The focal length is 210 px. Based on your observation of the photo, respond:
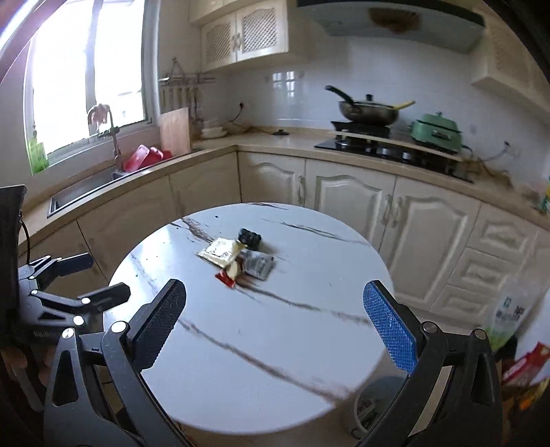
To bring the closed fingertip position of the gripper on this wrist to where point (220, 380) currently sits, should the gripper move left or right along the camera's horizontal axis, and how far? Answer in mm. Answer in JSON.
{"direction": "left", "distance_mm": 66}

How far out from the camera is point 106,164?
84.2 cm

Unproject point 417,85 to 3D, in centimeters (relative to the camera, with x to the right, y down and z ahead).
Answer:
(77.4, -73.3, 77.1)

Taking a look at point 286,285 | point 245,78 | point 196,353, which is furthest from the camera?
point 245,78

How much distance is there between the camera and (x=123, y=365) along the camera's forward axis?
0.043m

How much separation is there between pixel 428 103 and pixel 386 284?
1.083 m

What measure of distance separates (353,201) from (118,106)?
1453 mm

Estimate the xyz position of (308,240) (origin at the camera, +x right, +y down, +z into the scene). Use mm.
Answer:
(73, 40, 451)

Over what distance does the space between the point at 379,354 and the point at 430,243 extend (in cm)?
72.6

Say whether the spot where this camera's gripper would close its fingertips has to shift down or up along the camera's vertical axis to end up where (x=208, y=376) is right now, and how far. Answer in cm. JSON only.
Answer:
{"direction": "down", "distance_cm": 15.7}

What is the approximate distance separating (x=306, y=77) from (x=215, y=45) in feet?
2.144

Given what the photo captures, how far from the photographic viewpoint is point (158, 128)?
1.098m

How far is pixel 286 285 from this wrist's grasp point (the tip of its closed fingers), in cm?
22.6

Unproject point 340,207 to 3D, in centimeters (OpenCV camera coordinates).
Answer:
(29.0, -6.0, 90.3)

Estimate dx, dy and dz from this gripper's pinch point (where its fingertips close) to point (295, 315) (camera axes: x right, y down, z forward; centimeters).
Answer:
(3.0, 10.1, 15.9)

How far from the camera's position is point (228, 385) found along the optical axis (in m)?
0.194

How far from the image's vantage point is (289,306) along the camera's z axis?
0.999 ft

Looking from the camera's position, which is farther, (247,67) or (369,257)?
(247,67)

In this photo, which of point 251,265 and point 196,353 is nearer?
point 196,353

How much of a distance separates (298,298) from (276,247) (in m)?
0.140

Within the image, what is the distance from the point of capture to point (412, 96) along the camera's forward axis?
32.30 inches

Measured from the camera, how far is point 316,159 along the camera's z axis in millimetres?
862

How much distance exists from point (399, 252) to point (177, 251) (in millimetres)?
869

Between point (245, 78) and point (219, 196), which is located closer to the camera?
point (219, 196)

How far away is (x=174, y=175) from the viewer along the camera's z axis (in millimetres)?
783

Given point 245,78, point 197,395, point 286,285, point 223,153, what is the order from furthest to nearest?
point 245,78 → point 223,153 → point 286,285 → point 197,395

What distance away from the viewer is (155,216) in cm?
75.2
